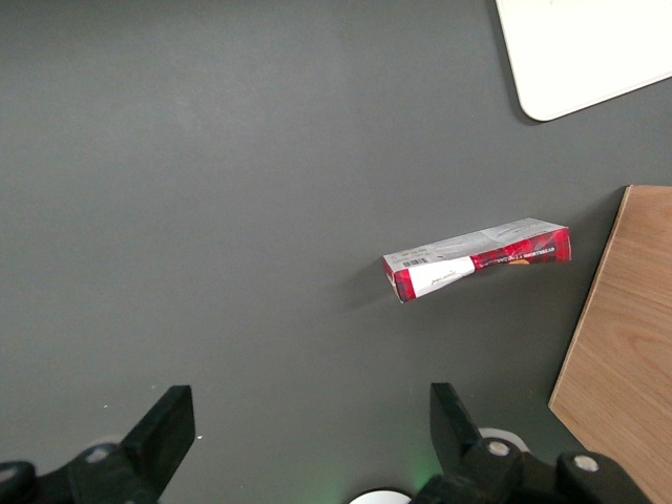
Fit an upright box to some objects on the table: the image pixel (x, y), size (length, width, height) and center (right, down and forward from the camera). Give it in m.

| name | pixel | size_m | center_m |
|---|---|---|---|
| red and white box | [414, 273] | [0.210, 0.043, 0.106] | [0.166, 0.003, 0.514] |

